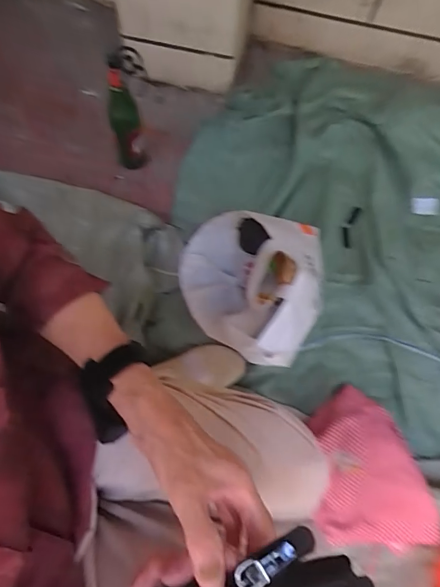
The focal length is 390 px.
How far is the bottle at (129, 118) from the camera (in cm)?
87.4
